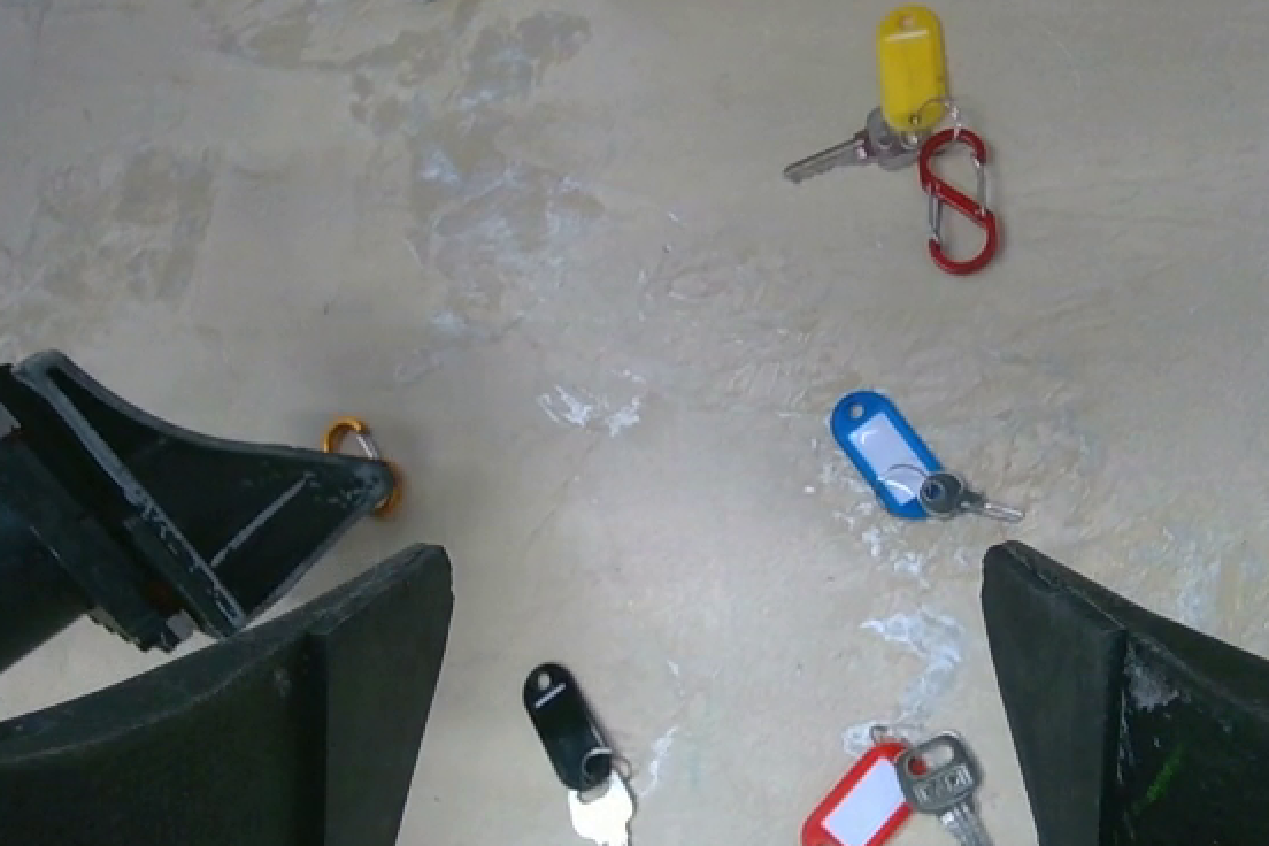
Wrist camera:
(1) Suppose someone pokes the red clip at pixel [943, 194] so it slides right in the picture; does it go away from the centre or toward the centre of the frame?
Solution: away from the centre
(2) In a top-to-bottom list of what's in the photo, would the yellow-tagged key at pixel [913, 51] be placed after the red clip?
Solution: no
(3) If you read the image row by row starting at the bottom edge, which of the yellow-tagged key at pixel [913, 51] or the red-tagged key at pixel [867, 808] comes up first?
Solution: the red-tagged key
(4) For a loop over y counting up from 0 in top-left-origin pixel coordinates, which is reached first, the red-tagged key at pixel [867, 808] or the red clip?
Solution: the red clip
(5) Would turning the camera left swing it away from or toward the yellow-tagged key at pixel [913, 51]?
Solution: away from
